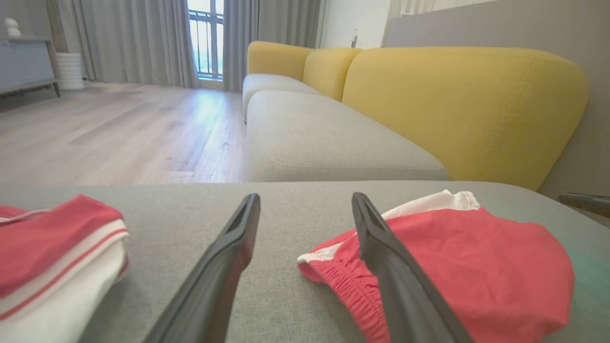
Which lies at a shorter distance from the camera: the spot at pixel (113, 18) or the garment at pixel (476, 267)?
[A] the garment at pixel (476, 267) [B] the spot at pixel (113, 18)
A

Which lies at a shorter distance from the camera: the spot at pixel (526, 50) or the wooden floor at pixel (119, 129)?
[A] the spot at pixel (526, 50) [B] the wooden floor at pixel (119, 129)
A

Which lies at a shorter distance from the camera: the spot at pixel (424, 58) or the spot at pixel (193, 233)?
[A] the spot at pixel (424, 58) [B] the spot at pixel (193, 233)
B

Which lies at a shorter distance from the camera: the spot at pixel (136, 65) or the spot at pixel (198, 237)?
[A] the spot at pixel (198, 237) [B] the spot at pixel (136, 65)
A

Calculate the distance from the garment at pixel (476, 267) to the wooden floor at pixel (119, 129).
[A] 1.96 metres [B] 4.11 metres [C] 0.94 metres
A

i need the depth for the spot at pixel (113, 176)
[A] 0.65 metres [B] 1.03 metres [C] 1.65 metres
B

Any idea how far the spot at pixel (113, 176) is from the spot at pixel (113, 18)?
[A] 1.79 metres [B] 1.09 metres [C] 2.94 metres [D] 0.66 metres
C

